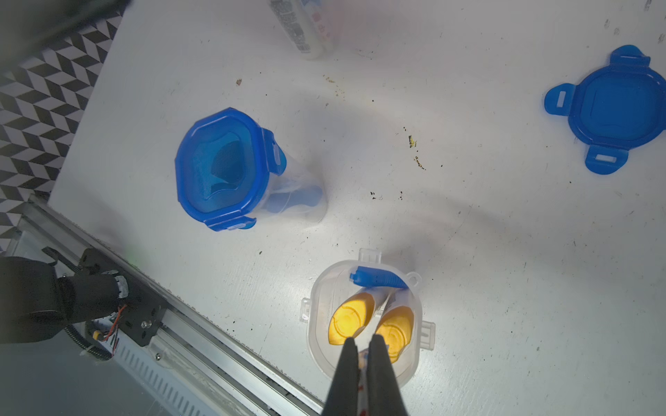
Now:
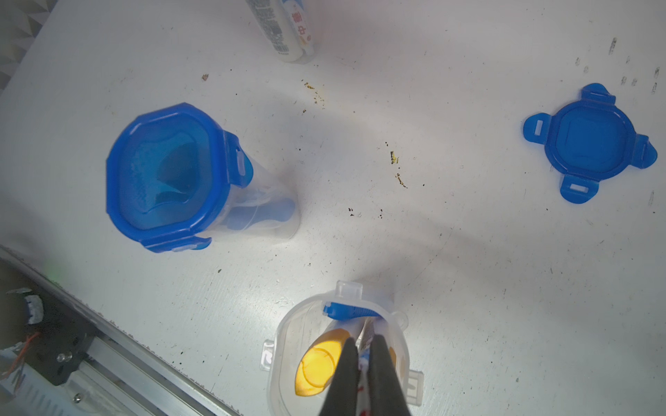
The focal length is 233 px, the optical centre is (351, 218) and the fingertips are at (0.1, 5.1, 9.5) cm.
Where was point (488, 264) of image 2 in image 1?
[508, 239]
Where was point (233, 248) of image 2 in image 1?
[271, 232]
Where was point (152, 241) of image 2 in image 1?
[213, 221]
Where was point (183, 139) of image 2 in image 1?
[230, 137]
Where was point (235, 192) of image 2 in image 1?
[272, 180]
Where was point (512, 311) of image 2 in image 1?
[532, 284]
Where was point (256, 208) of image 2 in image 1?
[289, 194]
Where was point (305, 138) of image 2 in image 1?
[329, 130]
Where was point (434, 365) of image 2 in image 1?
[455, 334]
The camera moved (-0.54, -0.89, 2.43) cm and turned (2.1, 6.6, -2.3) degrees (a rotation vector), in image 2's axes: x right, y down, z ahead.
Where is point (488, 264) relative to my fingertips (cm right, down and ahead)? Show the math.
Same point in image 1: (508, 239)
Lens distortion: small
With the camera's turn undone = (508, 239) rotated by (-2.1, -6.6, 2.3) degrees = (471, 251)
Parallax in x = 471 - 488 = -17 px
Pixels from centre = 471 - 351 = 120 px
Depth = (focal length * move right - pixels from centre * move ahead) / parallax = (233 * (-0.54) - 120 * 2.43) / (-17) = (-125.82 - 291.6) / (-17) = -417.42 / (-17) = 24.6 cm
Right of the camera ≈ 14.4 cm
Down from the camera ≈ 4.5 cm
Offset = (right, down, depth) - fingertips = (14.4, 4.5, 24.6) - (0.1, 5.1, 9.5) = (14.3, -0.6, 15.1) cm
Between the fingers? no
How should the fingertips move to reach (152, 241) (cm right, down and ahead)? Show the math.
Same point in image 1: (213, 221)
Lens distortion: small
With the camera's turn undone = (213, 221) rotated by (-2.1, -6.6, 2.3) degrees = (174, 224)
Parallax in x = 174 - 152 = 22 px
Pixels from centre = 174 - 351 = -177 px
Depth = (focal length * move right - pixels from centre * move ahead) / parallax = (233 * (-0.54) - (-177) * 2.43) / 22 = (-125.82 - (-430.11)) / 22 = 304.29 / 22 = 13.8 cm
Right of the camera = (x - centre x) * depth / focal length = (152 - 351) * 13.8 / 233 = -11.8 cm
Down from the camera = (y - centre y) * depth / focal length = (241 - 218) * 13.8 / 233 = 1.4 cm
Offset = (right, down, depth) - fingertips = (-11.8, 1.4, 13.8) - (0.1, 5.1, 9.5) = (-11.9, -3.7, 4.3) cm
Between the fingers? no
